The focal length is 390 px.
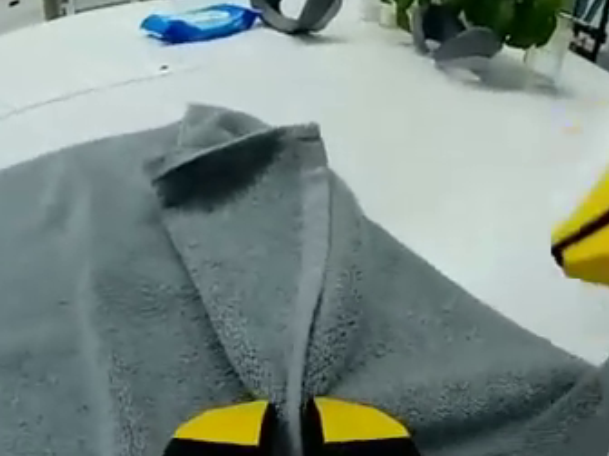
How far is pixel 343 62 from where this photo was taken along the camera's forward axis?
48.8 centimetres

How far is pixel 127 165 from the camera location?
26.3 cm

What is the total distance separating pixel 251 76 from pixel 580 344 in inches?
15.99

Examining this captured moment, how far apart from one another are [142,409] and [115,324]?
0.047 metres

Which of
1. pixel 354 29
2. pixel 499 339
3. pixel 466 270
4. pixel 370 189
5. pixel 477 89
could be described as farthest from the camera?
pixel 354 29

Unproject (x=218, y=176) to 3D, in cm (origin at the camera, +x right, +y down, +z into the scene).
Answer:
(-5.2, -3.1, 22.7)

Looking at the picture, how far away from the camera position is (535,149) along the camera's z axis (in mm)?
369

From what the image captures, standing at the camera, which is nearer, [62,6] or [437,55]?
[437,55]

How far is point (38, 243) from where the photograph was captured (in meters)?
0.197

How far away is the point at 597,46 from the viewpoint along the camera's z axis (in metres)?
1.258

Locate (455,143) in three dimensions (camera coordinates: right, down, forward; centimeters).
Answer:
(14.6, -8.1, 34.4)

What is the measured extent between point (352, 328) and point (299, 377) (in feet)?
0.106

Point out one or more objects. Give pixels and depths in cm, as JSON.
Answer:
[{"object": "white table", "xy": [501, 149], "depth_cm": 35.3}, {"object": "grey towel", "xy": [9, 312], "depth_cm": 15.9}, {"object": "blue packet", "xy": [202, 20], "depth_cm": 52.8}]

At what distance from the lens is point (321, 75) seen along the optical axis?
43.7cm

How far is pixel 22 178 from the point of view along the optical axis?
0.793ft

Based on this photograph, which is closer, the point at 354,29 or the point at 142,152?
the point at 142,152

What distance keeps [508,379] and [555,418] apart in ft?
0.105

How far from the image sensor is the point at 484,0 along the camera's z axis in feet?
1.582
